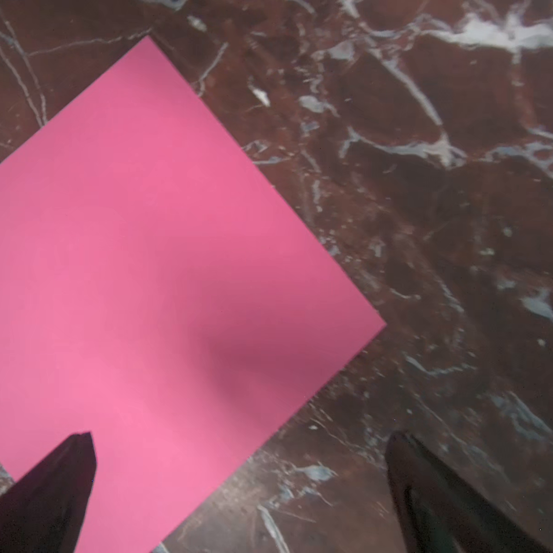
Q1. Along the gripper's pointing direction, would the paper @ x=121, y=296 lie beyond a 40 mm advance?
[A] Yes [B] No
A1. A

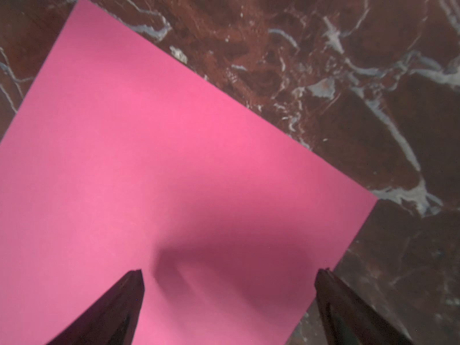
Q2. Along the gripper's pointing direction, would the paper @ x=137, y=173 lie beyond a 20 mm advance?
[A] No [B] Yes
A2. B

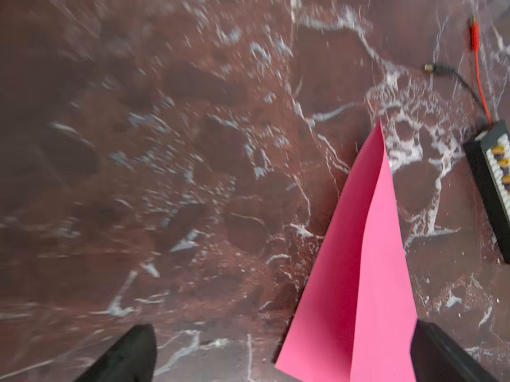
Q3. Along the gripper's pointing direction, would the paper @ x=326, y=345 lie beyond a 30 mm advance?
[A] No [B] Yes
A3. B

